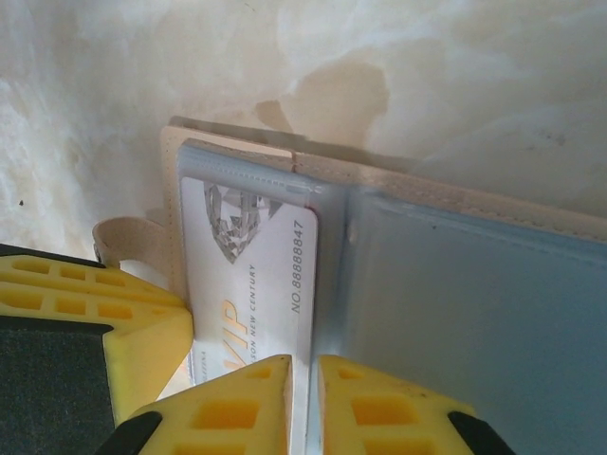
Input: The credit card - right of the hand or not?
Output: Nope.
